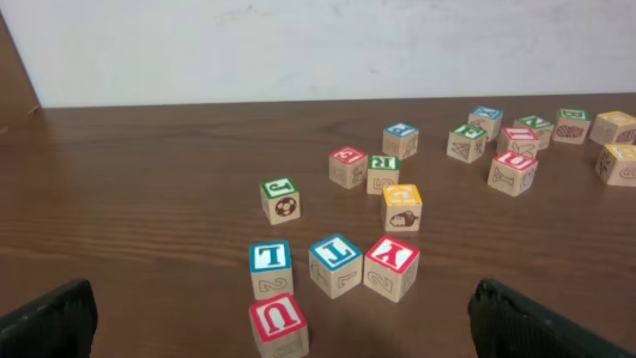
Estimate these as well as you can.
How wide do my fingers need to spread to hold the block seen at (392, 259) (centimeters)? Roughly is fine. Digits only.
4
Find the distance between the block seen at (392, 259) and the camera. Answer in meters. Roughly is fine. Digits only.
0.28
